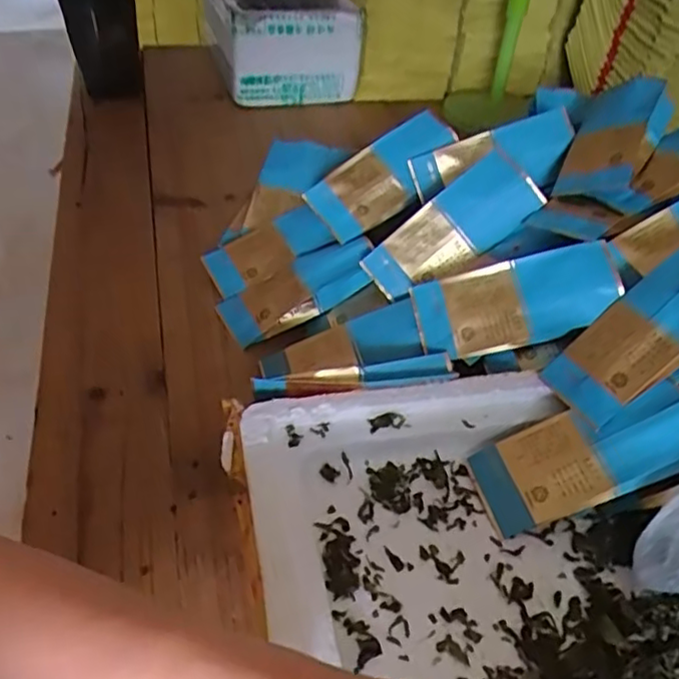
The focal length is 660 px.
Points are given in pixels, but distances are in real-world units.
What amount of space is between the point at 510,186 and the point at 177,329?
0.27 m

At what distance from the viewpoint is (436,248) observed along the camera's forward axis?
1.558 ft

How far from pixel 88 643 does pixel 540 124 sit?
1.523 feet

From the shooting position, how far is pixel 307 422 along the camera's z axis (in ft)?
1.26

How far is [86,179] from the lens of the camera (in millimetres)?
768

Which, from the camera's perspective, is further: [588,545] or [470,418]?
[470,418]

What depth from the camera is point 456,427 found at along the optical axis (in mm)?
402

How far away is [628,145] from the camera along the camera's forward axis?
469mm

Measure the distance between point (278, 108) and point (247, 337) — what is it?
0.43 m

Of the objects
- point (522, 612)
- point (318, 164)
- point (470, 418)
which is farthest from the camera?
point (318, 164)

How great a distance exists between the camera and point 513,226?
1.526 ft

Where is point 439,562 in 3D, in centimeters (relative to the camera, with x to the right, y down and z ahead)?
(5.4, 12.0, 35.3)

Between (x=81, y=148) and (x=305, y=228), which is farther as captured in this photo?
(x=81, y=148)

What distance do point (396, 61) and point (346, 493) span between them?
26.30 inches

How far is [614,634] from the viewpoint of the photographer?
1.048 feet

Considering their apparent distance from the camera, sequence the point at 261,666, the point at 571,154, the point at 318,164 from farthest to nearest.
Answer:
the point at 318,164, the point at 571,154, the point at 261,666

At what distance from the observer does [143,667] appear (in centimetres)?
22.3

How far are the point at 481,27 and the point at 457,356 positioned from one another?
0.63m

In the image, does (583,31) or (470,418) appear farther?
(583,31)

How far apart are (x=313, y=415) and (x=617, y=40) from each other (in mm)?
661

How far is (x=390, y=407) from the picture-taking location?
39.4cm

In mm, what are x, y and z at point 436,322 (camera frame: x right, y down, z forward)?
(65, -11, 440)

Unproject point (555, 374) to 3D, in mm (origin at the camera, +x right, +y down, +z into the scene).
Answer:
(135, 22, 412)
